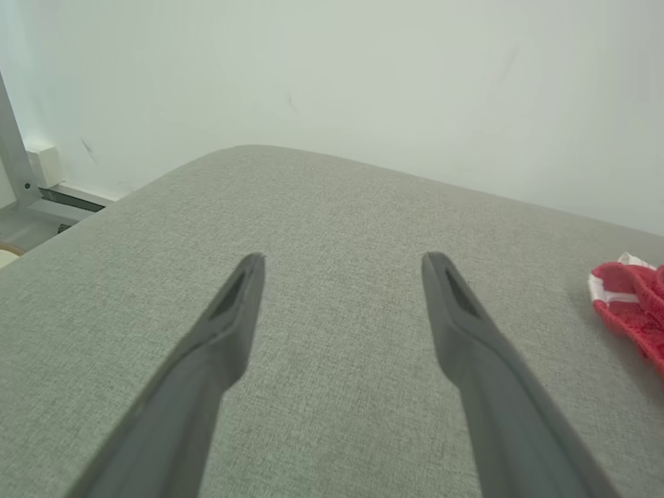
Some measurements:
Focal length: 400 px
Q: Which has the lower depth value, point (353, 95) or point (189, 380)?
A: Point (189, 380)
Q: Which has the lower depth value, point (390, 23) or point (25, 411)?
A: Point (25, 411)
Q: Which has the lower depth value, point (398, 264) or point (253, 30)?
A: Point (398, 264)
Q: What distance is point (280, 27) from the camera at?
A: 24.0 inches
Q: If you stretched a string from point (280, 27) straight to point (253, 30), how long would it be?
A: 1.8 inches
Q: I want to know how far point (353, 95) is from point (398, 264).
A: 15.9 inches
